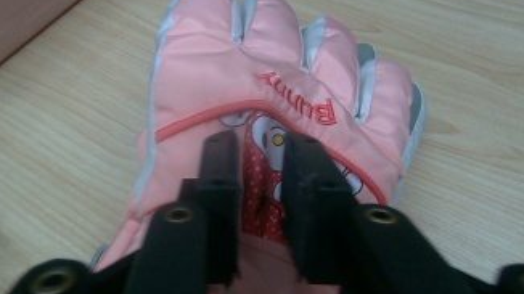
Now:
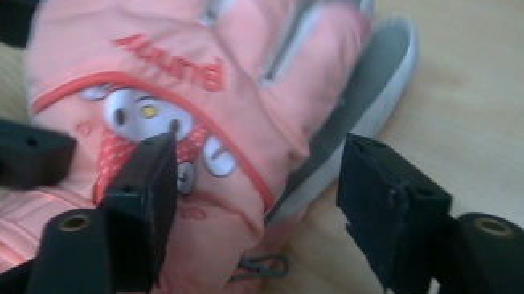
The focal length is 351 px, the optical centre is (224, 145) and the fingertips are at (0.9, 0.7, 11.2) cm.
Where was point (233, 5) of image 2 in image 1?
[319, 58]
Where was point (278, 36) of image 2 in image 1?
[357, 84]
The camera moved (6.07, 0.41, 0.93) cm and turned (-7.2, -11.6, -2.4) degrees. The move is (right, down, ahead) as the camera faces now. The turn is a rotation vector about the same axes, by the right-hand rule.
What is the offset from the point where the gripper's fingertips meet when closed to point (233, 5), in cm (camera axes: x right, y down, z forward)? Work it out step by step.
In image 1: (319, 58)
Lens distortion: small
With the camera's turn undone = (319, 58) rotated by (7.2, 11.6, 2.4) degrees = (412, 6)
Shift in x = 412 - 233 = 179 px
Pixels from centre = 412 - 224 = 188 px
Depth = (focal length * move right - pixels from centre * move ahead) / shift = (351 * 6.07 - 188 * 0.93) / 179 = (2130.57 - 174.84) / 179 = 1955.73 / 179 = 10.9 cm
Right of the camera = (x - centre x) * depth / focal length = (233 - 224) * 10.9 / 351 = 0.3 cm
Down from the camera = (y - centre y) * depth / focal length = (5 - 145) * 10.9 / 351 = -4.3 cm
Offset = (right, down, depth) - fingertips = (0.3, -4.3, 10.9) - (0.9, 0.7, 11.2) = (-0.6, -5.0, -0.3) cm
Would closing now pinch that exact spot? no
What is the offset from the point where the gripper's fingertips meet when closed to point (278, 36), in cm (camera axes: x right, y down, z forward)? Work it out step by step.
In image 1: (357, 84)
Lens distortion: small
With the camera's turn undone = (357, 84) rotated by (7.2, 11.6, 2.4) degrees = (456, 36)
Shift in x = 456 - 278 = 178 px
Pixels from centre = 456 - 224 = 232 px
Depth = (focal length * move right - pixels from centre * move ahead) / shift = (351 * 6.07 - 232 * 0.93) / 178 = (2130.57 - 215.76) / 178 = 1914.81 / 178 = 10.8 cm
Right of the camera = (x - centre x) * depth / focal length = (278 - 224) * 10.8 / 351 = 1.7 cm
Down from the camera = (y - centre y) * depth / focal length = (36 - 145) * 10.8 / 351 = -3.4 cm
Offset = (right, down, depth) - fingertips = (1.7, -3.4, 10.8) - (0.9, 0.7, 11.2) = (0.8, -4.1, -0.4) cm
Would closing now pinch that exact spot? no
